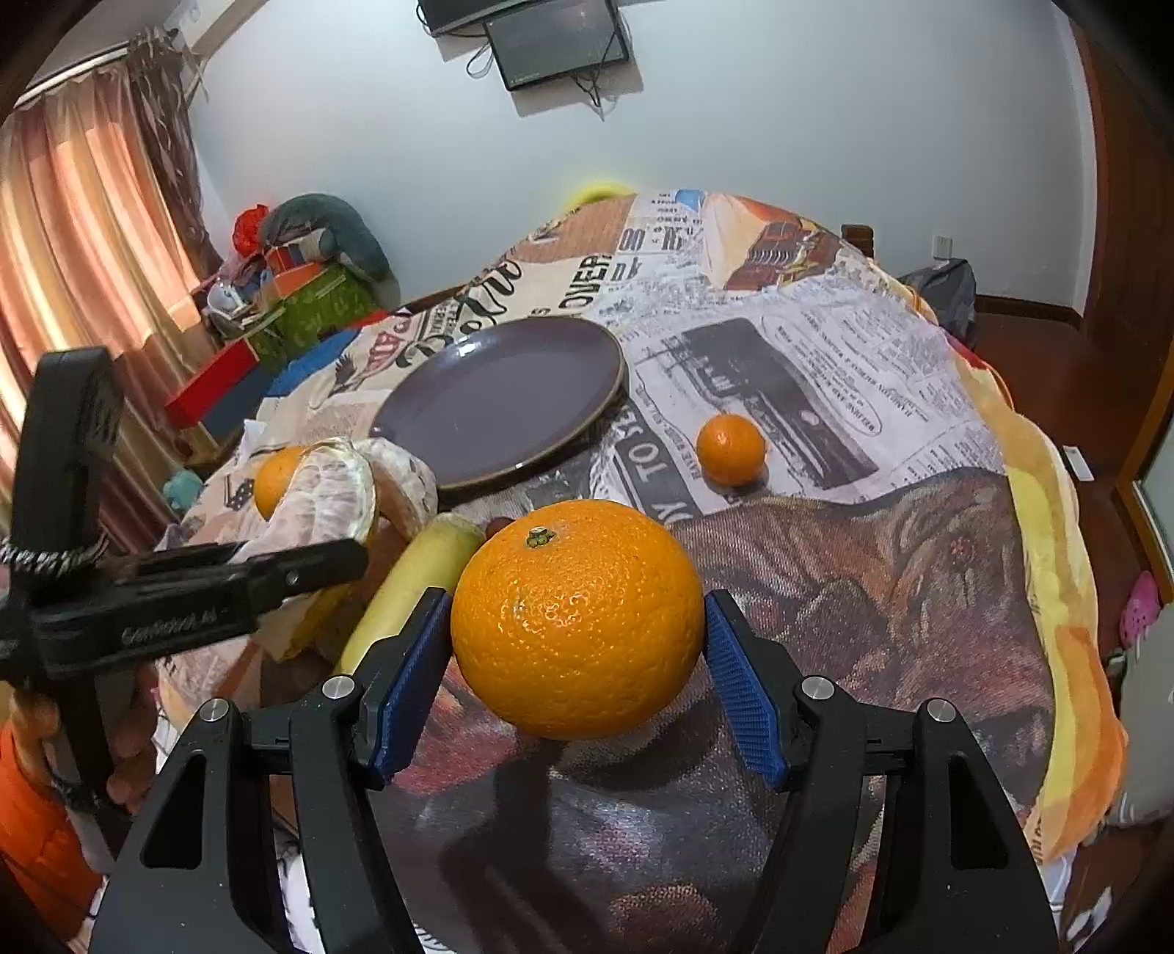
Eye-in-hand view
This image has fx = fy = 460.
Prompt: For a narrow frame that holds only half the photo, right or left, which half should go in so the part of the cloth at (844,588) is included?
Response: Right

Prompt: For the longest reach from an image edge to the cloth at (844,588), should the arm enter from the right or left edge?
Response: Left

